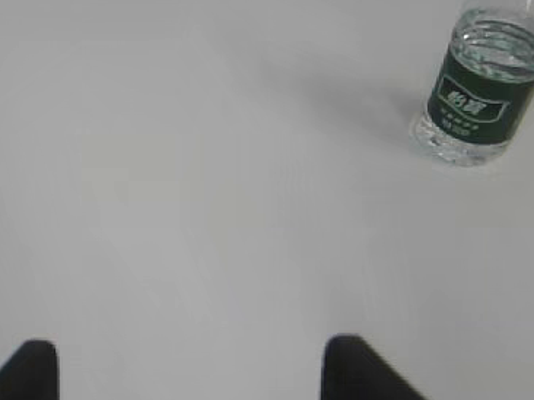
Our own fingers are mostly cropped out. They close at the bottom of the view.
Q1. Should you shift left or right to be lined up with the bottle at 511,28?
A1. Right

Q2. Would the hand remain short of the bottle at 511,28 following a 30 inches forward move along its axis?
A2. No

